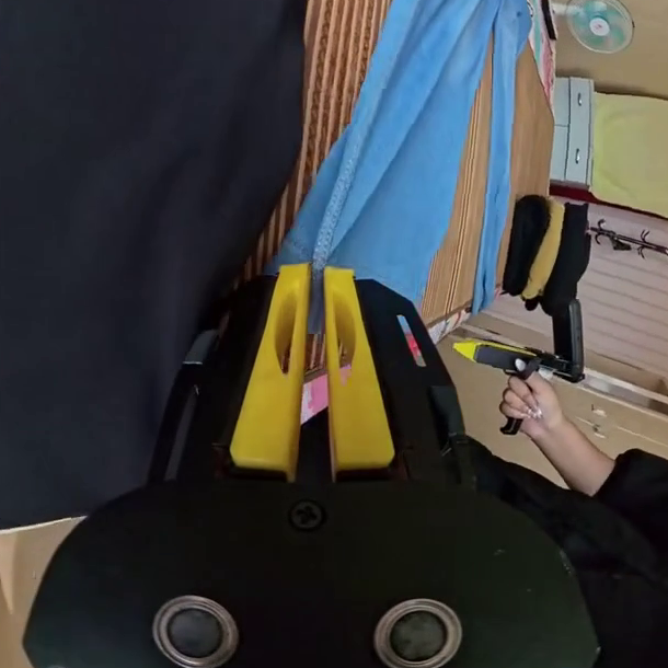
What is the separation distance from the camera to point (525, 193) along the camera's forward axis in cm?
88.6

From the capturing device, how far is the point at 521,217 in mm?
805

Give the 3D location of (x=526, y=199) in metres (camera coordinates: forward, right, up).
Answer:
(0.797, 0.614, 0.393)

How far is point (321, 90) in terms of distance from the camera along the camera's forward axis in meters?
0.172

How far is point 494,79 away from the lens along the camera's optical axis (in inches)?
14.20

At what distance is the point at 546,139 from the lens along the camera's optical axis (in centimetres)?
104.8

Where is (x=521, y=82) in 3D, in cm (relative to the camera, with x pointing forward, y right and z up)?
(59.3, 56.6, 68.9)

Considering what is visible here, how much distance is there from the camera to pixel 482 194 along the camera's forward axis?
1.566ft

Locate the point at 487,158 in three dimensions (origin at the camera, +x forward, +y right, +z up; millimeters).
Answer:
(449, 281, 300)

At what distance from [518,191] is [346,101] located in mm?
857

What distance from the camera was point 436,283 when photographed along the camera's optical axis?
1.378 ft

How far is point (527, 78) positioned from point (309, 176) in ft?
3.357

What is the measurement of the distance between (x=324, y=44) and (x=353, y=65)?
37 mm

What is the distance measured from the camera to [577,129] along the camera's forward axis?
1.662 m

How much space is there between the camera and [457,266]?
1.552 ft
